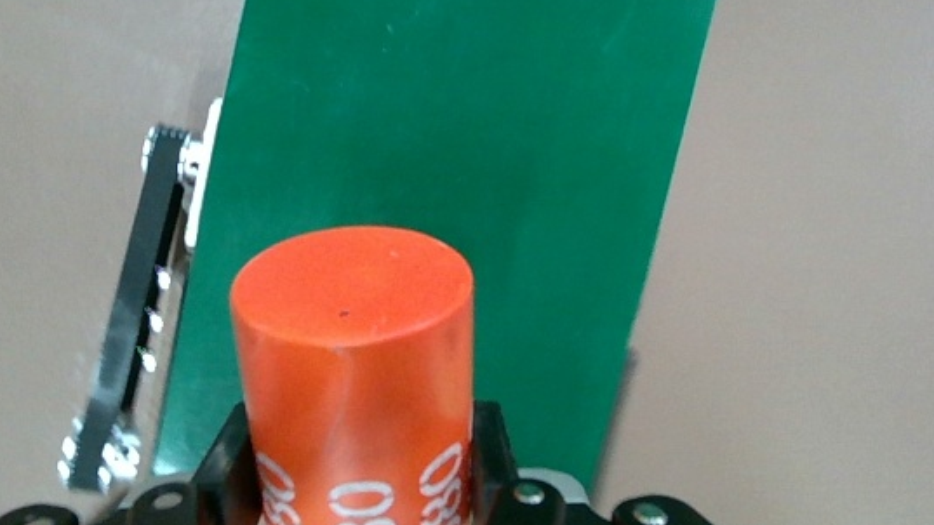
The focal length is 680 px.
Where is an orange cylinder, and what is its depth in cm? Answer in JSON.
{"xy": [353, 318], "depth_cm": 11.4}
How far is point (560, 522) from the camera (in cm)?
10.8
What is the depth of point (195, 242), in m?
0.213
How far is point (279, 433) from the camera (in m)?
0.119
